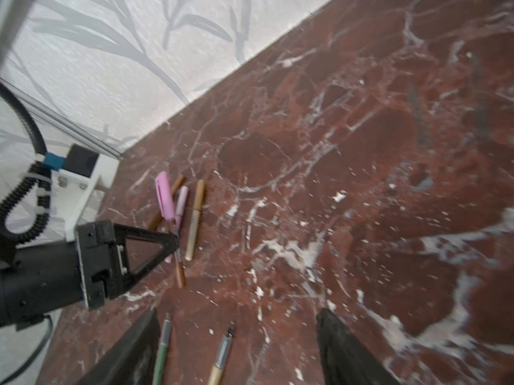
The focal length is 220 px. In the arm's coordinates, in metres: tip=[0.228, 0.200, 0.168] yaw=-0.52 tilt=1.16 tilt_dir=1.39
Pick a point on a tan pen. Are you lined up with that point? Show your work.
Tan pen: pixel (198, 199)
Going straight down, the gripper lands at: (338, 331)
Offset right in the image: about -0.189 m
Offset up in the image: about 0.199 m
Image right, in the arm's axes = (cos(yaw), sin(yaw)) = (cos(-0.52), sin(-0.52)) = (0.868, -0.497)
Image up, in the arm's axes = (-sin(yaw), cos(yaw)) = (0.497, 0.868)
Move = offset right * image right + offset up * image up = -0.189 * (0.868, -0.497) + 0.199 * (0.497, 0.868) = (-0.065, 0.267) m
New position = tip + move = (0.228, 0.200) + (-0.065, 0.267) = (0.163, 0.467) m
Distance to move = sqrt((-0.065)^2 + 0.267^2) = 0.275 m
Lined up (within 0.02 m)? 0.275 >= 0.02, so no
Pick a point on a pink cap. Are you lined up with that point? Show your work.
Pink cap: pixel (162, 182)
Going straight down, the gripper lands at: (338, 331)
Offset right in the image: about -0.143 m
Offset up in the image: about 0.155 m
Image right, in the arm's axes = (cos(yaw), sin(yaw)) = (cos(-0.52), sin(-0.52)) = (0.868, -0.497)
Image up, in the arm's axes = (-sin(yaw), cos(yaw)) = (0.497, 0.868)
Move = offset right * image right + offset up * image up = -0.143 * (0.868, -0.497) + 0.155 * (0.497, 0.868) = (-0.047, 0.206) m
New position = tip + move = (0.228, 0.200) + (-0.047, 0.206) = (0.181, 0.406) m
Distance to move = sqrt((-0.047)^2 + 0.206^2) = 0.211 m
Lined up (within 0.02 m)? 0.211 >= 0.02, so no
